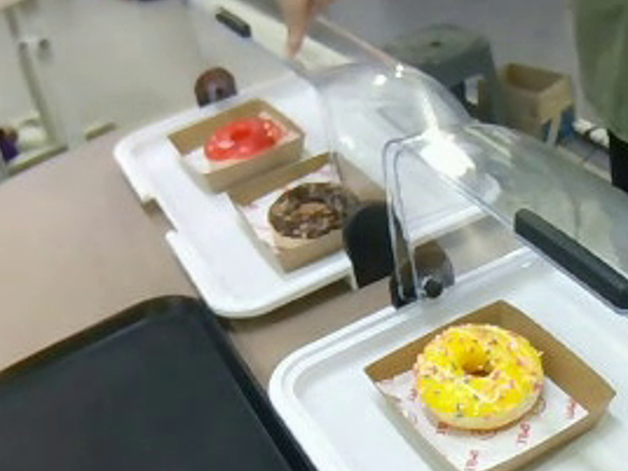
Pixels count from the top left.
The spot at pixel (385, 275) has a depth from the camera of thirty inches.
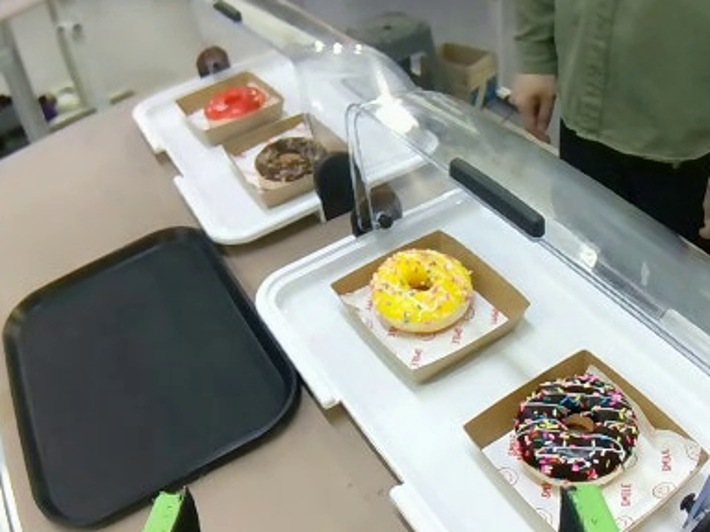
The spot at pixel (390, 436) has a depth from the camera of twenty-one inches.
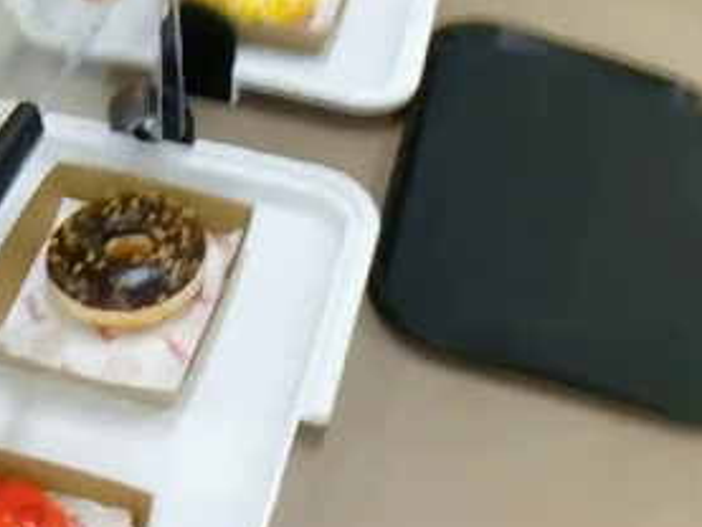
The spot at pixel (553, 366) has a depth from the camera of twenty-one inches.
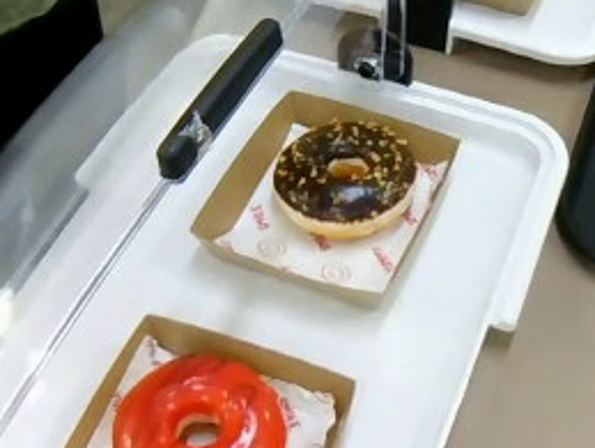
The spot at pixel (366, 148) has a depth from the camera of twenty-two inches.
